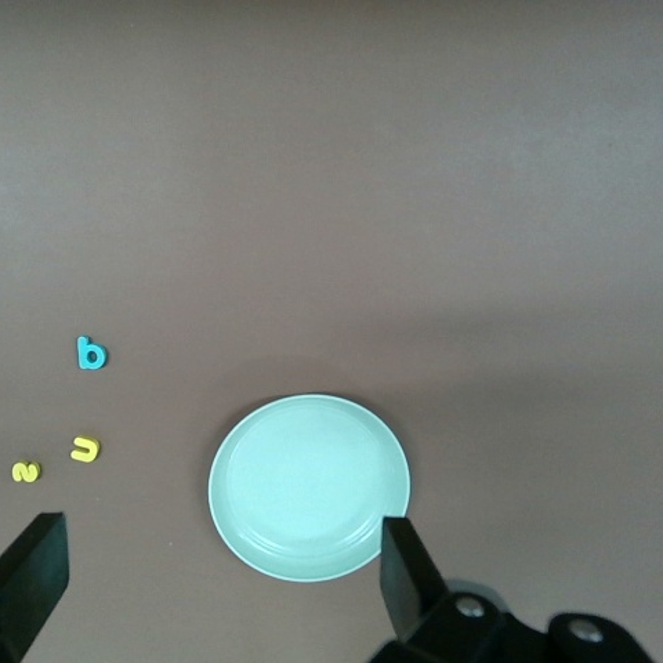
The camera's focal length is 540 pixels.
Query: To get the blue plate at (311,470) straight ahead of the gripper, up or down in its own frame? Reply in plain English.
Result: For pointing at the blue plate at (311,470), the required vertical shift in the gripper's frame is down.
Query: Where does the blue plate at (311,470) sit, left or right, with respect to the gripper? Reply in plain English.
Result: Relative to the gripper, the blue plate at (311,470) is on the right.
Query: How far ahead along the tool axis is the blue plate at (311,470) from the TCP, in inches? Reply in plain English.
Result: The approach depth from the fingertips to the blue plate at (311,470) is about 14.5 inches.
